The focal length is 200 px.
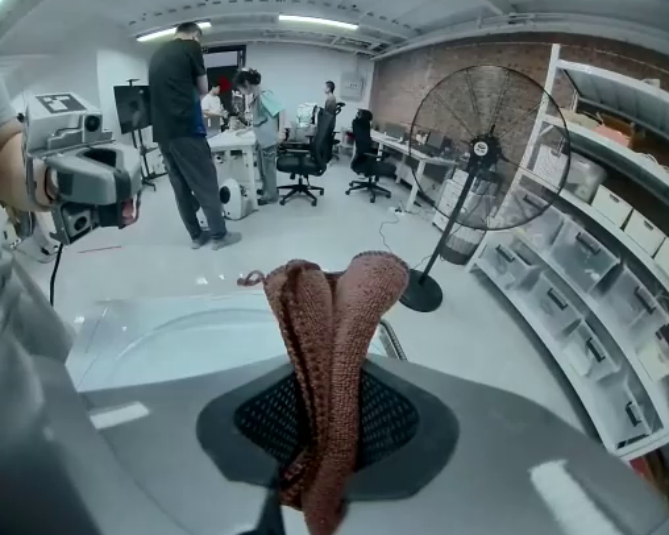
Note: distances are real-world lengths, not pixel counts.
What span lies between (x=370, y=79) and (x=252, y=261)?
4.979 m

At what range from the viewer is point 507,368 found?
1.004 meters

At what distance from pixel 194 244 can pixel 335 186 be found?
2090 millimetres

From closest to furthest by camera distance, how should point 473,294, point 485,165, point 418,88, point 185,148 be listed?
point 485,165, point 185,148, point 473,294, point 418,88

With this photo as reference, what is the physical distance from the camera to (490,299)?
1.438m

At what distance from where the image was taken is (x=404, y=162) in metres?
3.221

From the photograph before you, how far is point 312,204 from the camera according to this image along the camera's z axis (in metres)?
2.339

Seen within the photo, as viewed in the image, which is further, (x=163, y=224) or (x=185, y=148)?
(x=163, y=224)

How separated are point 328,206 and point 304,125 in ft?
6.311

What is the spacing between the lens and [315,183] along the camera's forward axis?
9.359ft

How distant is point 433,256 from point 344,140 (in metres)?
4.237

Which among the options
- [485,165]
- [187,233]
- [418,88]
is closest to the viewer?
[485,165]

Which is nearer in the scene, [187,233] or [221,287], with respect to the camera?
[221,287]

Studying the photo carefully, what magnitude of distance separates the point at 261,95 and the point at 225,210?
1.187 m

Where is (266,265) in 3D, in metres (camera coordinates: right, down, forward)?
(-0.536, -0.012, 1.525)

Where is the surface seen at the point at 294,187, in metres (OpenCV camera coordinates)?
(-0.512, -1.007, 2.371)

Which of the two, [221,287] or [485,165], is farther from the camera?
[221,287]

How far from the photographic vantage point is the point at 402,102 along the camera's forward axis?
2.890 m

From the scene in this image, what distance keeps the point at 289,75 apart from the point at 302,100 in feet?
2.131

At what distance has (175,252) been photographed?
4.957ft

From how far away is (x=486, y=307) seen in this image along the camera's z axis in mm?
1375

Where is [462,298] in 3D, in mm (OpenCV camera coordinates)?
(1029, 261, 1432)

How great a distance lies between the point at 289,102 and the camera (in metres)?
3.619
